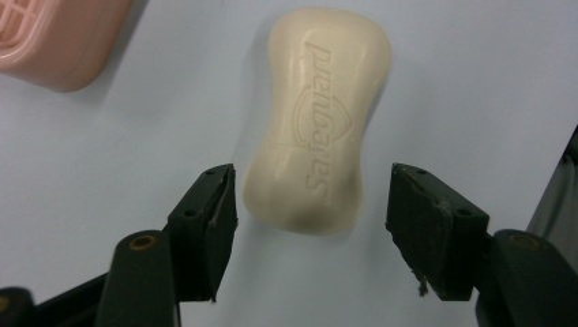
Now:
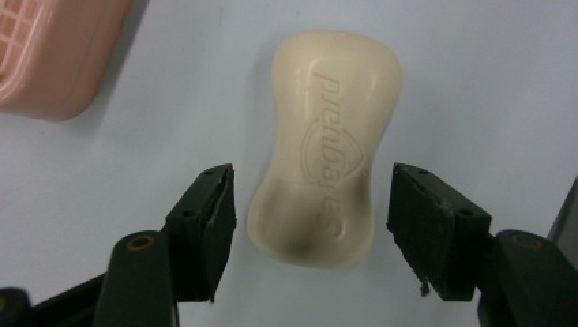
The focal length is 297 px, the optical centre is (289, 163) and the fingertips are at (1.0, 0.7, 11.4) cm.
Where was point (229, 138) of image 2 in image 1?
[227, 112]
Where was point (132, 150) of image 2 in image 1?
[135, 122]
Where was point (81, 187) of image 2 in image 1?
[83, 158]
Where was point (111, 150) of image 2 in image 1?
[114, 122]
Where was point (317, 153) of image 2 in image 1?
[308, 118]
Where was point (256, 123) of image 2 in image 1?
[253, 98]
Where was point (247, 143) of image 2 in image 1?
[244, 118]
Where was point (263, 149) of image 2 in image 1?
[259, 123]
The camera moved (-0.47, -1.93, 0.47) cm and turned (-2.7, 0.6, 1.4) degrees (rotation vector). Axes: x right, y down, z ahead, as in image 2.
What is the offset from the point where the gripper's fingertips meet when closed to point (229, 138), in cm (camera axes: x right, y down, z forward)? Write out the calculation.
Match in image 1: (227, 112)
Lens distortion: small
With the camera's turn undone = (227, 112) rotated by (2.7, -0.6, -1.4) degrees = (222, 99)
Parallax in y = 99 − 138 = -39 px
Pixels from centre = 99 − 163 = -64 px
Depth = (focal length × move down − pixels from centre × move ahead) / parallax = (297 × (-1.93) − (-64) × 0.47) / (-39) = (-573.21 − (-30.08)) / (-39) = -543.13 / (-39) = 13.9 cm
Right of the camera = (x − centre x) × depth / focal length = (229 − 289) × 13.9 / 297 = -2.8 cm
Down from the camera = (y − centre y) × depth / focal length = (138 − 163) × 13.9 / 297 = -1.2 cm
Offset = (right, down, depth) − fingertips = (-2.8, -1.2, 13.9) − (1.0, 0.7, 11.4) = (-3.8, -1.9, 2.5) cm
Between the fingers? no
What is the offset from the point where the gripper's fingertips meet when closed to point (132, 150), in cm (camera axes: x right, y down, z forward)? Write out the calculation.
Match in image 1: (135, 122)
Lens distortion: small
With the camera's turn undone = (135, 122) rotated by (2.7, -0.6, -1.4) degrees = (129, 111)
Parallax in y = 111 − 150 = -39 px
Pixels from centre = 111 − 163 = -52 px
Depth = (focal length × move down − pixels from centre × move ahead) / parallax = (297 × (-1.93) − (-52) × 0.47) / (-39) = (-573.21 − (-24.44)) / (-39) = -548.77 / (-39) = 14.1 cm
Right of the camera = (x − centre x) × depth / focal length = (132 − 289) × 14.1 / 297 = -7.5 cm
Down from the camera = (y − centre y) × depth / focal length = (150 − 163) × 14.1 / 297 = -0.6 cm
Offset = (right, down, depth) − fingertips = (-7.5, -0.6, 14.1) − (1.0, 0.7, 11.4) = (-8.5, -1.3, 2.7) cm
Between the fingers? no
